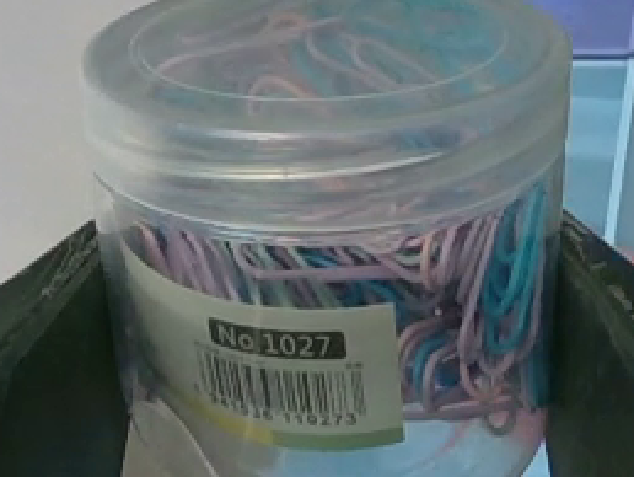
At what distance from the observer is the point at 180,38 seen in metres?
0.113

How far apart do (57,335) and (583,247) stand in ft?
0.212

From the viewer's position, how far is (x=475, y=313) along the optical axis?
4.02 inches

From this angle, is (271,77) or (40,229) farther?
(40,229)

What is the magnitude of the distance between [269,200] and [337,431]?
0.028 meters

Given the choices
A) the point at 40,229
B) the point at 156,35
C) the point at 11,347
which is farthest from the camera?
the point at 40,229

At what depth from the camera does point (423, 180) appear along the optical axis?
9.2cm

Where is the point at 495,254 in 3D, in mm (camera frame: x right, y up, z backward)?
(18, -1, -100)

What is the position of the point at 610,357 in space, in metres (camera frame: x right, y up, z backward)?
(0.028, -0.011, -0.094)

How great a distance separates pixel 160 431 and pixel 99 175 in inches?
1.25

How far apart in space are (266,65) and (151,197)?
0.019 meters

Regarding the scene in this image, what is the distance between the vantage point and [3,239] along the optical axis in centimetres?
66.2

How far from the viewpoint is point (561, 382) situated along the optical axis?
117 millimetres

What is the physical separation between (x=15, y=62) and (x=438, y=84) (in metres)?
0.596

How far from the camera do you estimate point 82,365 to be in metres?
0.108

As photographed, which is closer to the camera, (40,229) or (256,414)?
(256,414)

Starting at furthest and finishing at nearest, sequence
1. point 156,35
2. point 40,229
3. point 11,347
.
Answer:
point 40,229
point 156,35
point 11,347

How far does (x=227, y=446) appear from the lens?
4.28 inches

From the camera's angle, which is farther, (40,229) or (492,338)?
(40,229)

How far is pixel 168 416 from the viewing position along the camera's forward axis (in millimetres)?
113

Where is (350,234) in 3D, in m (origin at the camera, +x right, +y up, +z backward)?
(0.003, 0.001, -0.094)

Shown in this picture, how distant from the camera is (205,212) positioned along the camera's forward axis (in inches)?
3.74
